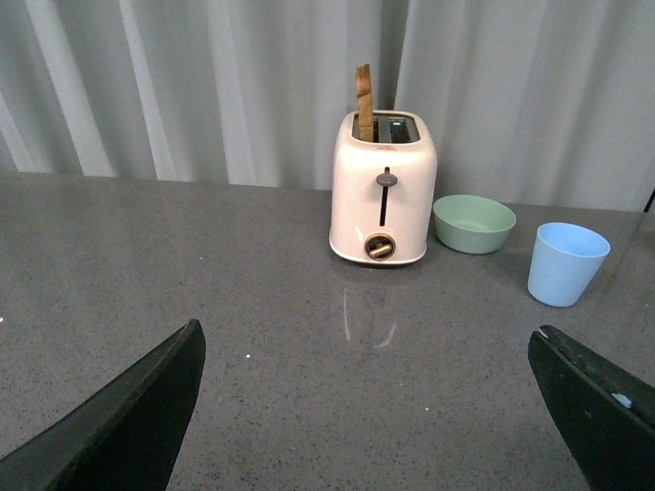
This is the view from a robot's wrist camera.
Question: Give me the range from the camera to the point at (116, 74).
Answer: Around 72.4 cm.

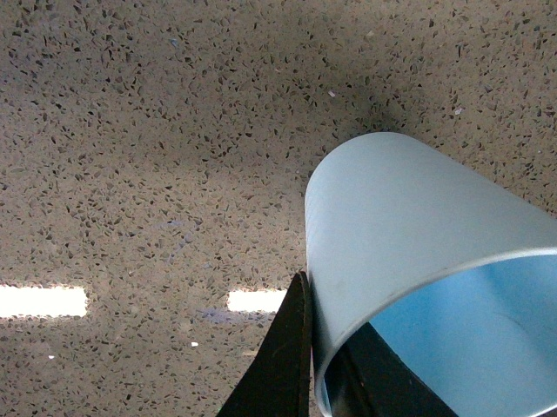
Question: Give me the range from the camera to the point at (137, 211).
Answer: Around 15.4 cm.

